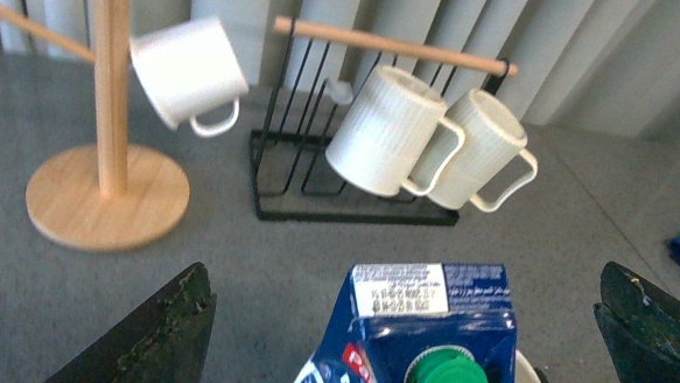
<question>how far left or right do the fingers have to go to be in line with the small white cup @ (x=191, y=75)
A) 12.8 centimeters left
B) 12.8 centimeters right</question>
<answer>A</answer>
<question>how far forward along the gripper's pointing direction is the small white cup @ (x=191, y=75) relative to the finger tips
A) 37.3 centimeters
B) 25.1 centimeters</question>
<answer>B</answer>
